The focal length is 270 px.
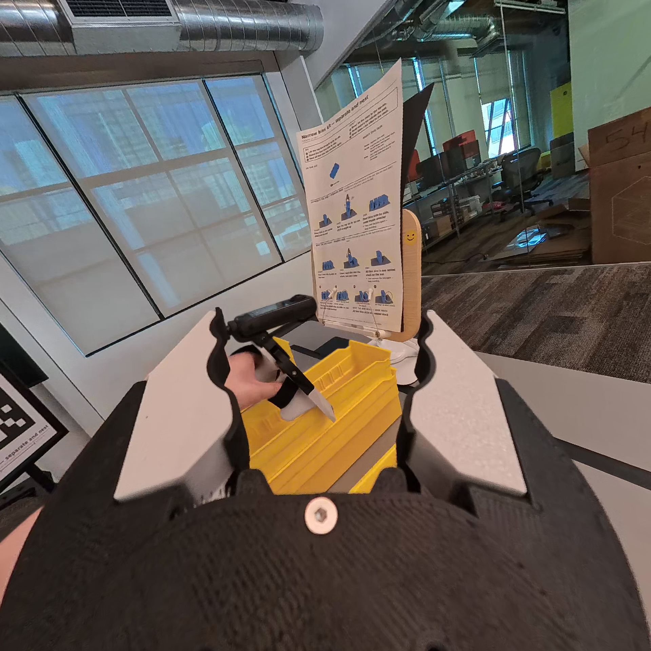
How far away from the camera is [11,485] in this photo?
2.167m

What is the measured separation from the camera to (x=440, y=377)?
0.282 ft

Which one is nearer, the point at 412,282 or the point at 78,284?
the point at 412,282

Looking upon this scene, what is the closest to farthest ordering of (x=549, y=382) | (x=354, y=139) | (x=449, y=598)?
(x=449, y=598) → (x=549, y=382) → (x=354, y=139)

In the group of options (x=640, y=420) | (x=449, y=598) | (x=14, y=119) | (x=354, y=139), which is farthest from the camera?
(x=14, y=119)

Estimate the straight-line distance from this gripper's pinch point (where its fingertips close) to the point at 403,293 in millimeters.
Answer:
361

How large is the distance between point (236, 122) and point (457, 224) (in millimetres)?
3331

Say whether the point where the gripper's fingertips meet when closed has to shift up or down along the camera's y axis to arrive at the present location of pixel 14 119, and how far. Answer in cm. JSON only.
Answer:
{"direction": "up", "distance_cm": 161.4}

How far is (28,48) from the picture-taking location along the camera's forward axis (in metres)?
1.710

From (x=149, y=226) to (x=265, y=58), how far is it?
2.337m

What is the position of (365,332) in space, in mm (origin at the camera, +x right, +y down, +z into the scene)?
(80, 13, 556)

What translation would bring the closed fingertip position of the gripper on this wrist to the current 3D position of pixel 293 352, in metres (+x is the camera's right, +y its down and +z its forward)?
(-0.107, 0.107, 0.782)

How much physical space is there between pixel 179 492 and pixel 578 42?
775.7 cm

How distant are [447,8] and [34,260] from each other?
5.161 meters

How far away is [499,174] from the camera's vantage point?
15.021ft

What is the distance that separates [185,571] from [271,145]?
4014mm

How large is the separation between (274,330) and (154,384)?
3.409 m

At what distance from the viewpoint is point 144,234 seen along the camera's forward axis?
8.905 feet

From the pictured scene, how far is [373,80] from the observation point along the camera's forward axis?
4.015 m

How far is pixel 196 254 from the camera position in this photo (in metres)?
2.989

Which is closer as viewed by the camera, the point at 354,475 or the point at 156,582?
the point at 156,582

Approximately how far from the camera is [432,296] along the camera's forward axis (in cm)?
273.1

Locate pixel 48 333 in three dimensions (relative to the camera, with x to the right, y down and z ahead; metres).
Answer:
(-2.365, 0.071, 2.336)

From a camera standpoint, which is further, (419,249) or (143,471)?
(419,249)

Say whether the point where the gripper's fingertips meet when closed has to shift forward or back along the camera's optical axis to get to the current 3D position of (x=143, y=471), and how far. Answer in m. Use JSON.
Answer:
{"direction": "back", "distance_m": 0.092}

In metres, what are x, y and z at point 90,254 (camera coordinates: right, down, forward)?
(-2.145, -0.652, 2.496)

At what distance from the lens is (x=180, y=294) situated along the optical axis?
2.928 meters
